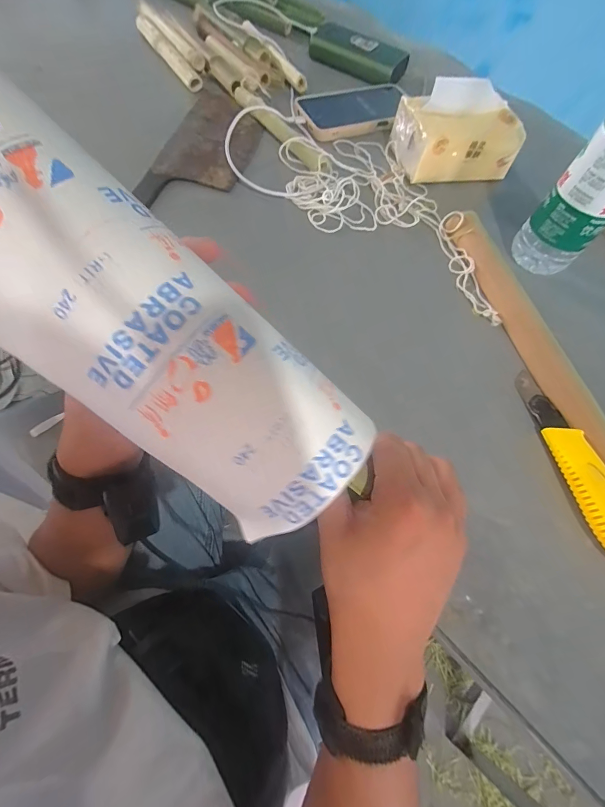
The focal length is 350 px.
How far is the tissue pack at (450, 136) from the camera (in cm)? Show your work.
Edges: (390, 132), (525, 131)
True span ~ 15.8 cm
Span in the image = sqrt((525 - 390)**2 + (132 - 131)**2) = 135 px
Depth = focal length * true span / span in the image = 350 * 15.8 / 135 = 41.0 cm
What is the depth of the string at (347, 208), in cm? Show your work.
Edges: (237, 101), (500, 323)
True span ~ 39.6 cm
Span in the image = sqrt((500 - 237)**2 + (323 - 101)**2) = 344 px
Depth = focal length * true span / span in the image = 350 * 39.6 / 344 = 40.3 cm
